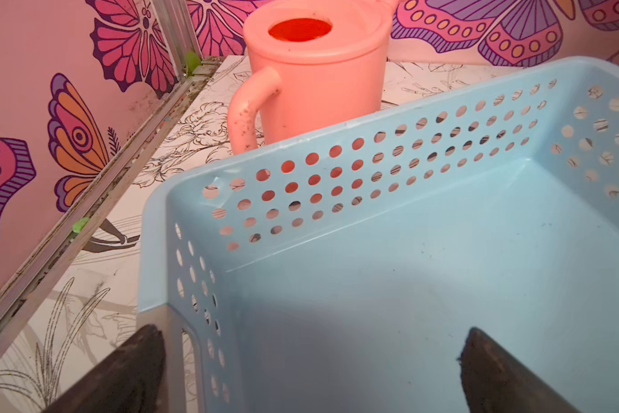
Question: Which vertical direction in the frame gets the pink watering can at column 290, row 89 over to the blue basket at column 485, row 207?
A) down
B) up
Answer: A) down

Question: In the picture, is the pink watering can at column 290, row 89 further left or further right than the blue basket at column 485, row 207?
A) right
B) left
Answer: B) left

